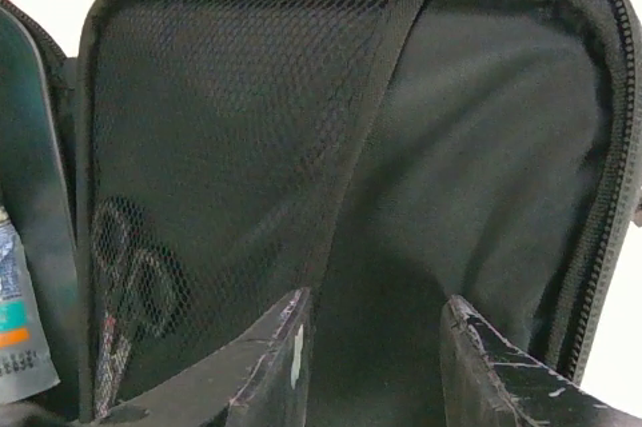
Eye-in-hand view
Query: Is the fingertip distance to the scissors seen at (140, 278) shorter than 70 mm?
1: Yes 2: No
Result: 2
